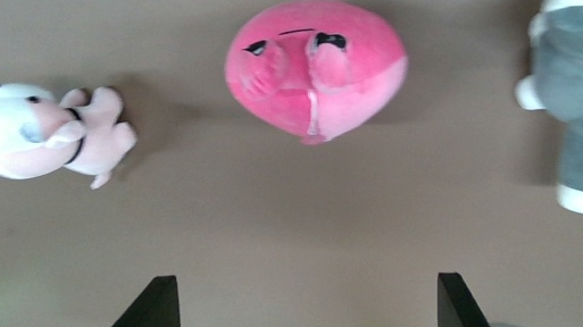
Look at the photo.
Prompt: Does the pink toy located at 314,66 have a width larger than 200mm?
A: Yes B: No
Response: B

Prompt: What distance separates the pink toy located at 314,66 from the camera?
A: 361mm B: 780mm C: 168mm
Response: A

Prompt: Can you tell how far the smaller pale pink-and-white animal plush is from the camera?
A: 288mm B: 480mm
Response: B

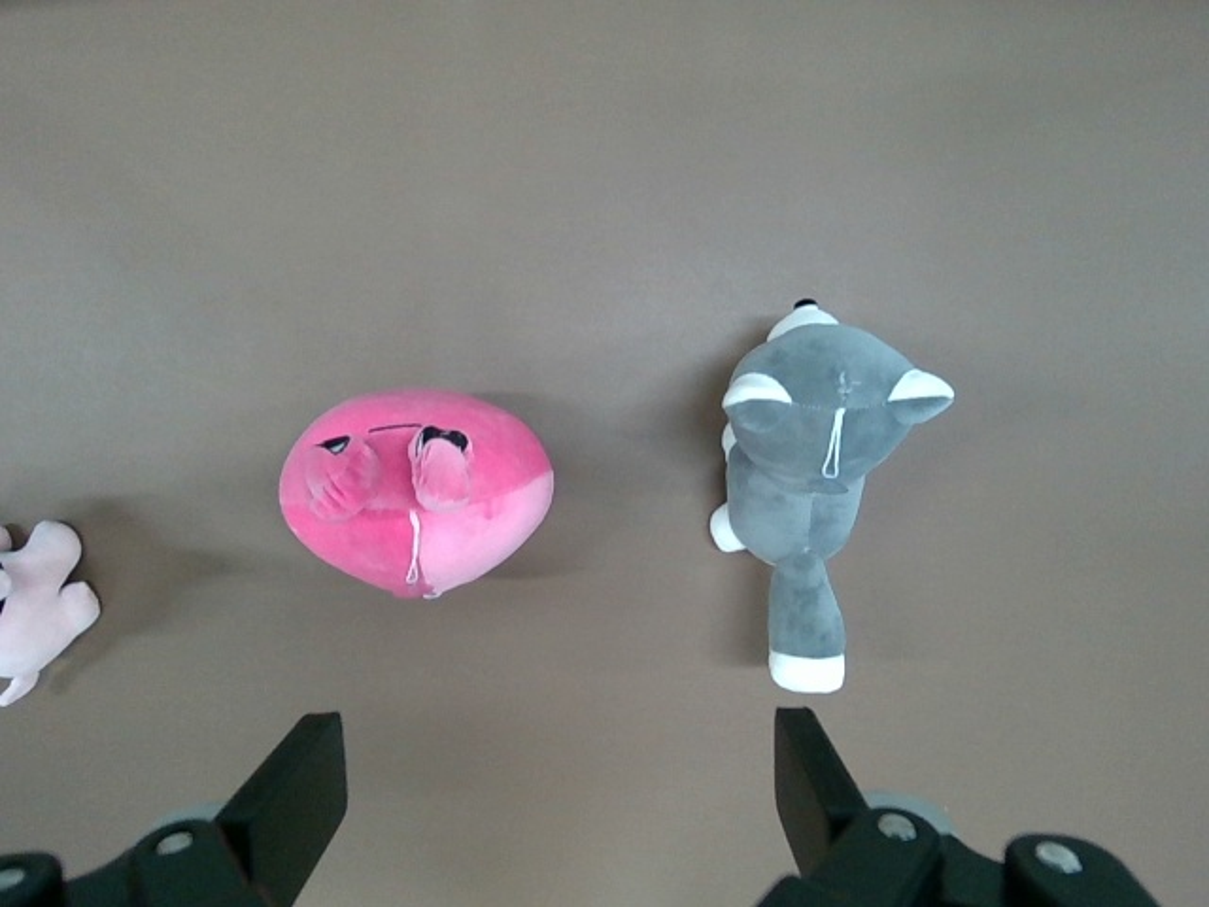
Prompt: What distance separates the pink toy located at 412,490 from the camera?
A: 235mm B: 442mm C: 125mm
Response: B

